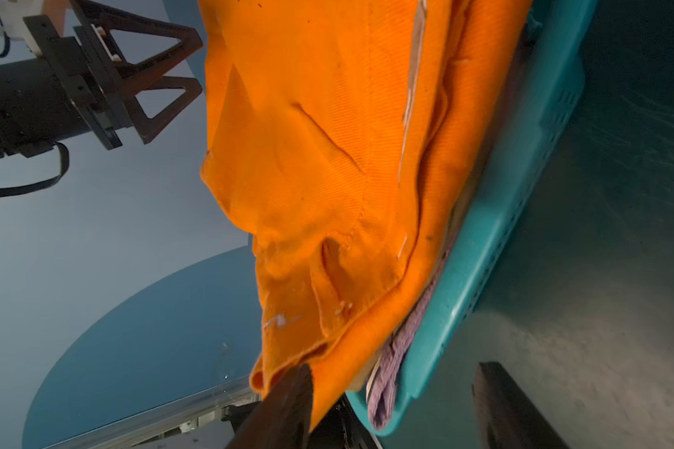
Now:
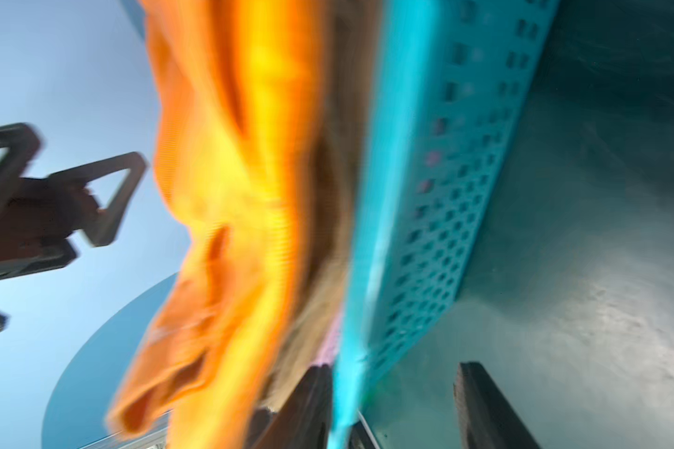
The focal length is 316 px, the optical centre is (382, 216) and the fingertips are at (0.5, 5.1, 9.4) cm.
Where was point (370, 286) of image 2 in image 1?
[463, 296]
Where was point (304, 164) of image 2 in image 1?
[448, 215]
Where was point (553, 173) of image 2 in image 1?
[565, 218]
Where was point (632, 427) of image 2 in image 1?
[615, 411]
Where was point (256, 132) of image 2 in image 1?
[427, 193]
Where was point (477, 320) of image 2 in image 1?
[493, 328]
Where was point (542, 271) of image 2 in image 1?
[551, 291]
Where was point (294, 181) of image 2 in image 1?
[443, 225]
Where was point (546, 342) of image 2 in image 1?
[550, 347]
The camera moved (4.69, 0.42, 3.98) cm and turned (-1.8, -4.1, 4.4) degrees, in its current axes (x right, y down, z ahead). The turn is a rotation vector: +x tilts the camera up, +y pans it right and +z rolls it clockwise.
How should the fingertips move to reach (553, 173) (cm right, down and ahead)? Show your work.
In image 1: (565, 218)
Lens distortion: small
Without the rotation = (565, 218) rotated by (1.8, 4.1, -4.4) degrees = (596, 192)
Parallax in x = 596 − 553 = 43 px
Pixels from centre = 596 − 382 = 214 px
Depth = (focal length × move right − pixels from centre × move ahead) ÷ parallax = (316 × 4.69 − 214 × 3.98) ÷ 43 = (1482.04 − 851.72) ÷ 43 = 630.32 ÷ 43 = 14.7 cm
Right of the camera ≈ 8.0 cm
Down from the camera ≈ -1.8 cm
Offset = (right, down, depth) − fingertips = (8.0, -1.8, 14.7) − (0.5, 5.1, 9.4) = (7.5, -6.9, 5.3) cm
Between the fingers? no
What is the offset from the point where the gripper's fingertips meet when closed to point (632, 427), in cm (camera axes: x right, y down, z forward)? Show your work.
In image 1: (615, 411)
Lens distortion: small, but non-square pixels can throw off triangulation
Estimated depth ≈ 13.1 cm
Right of the camera ≈ 10.4 cm
Down from the camera ≈ 8.2 cm
Offset = (right, down, depth) − fingertips = (10.4, 8.2, 13.1) − (0.5, 5.1, 9.4) = (9.9, 3.1, 3.7) cm
Between the fingers? no
